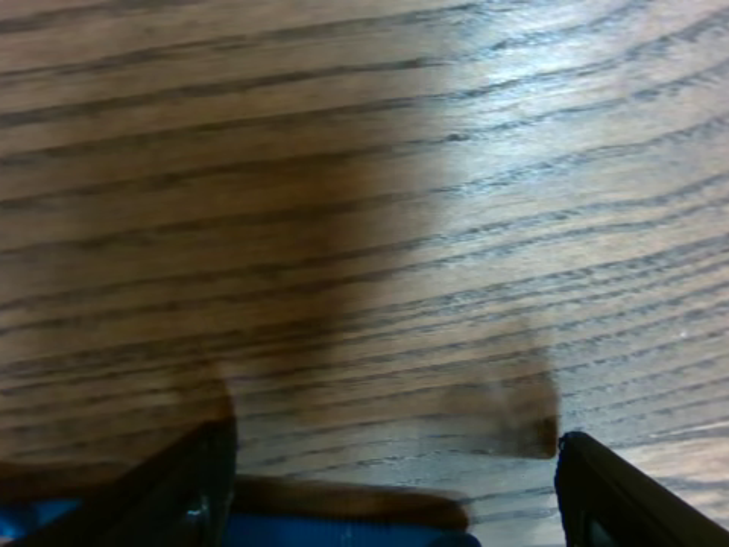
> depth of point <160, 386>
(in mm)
Depth: 97 mm.
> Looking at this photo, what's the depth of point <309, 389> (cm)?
Estimated at 9.7 cm.
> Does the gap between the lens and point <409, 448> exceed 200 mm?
No
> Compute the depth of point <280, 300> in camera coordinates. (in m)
That's 0.093 m.
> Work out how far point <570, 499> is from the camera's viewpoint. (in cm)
Close to 8.6 cm.
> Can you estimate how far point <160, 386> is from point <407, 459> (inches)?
Roughly 2.0 in.
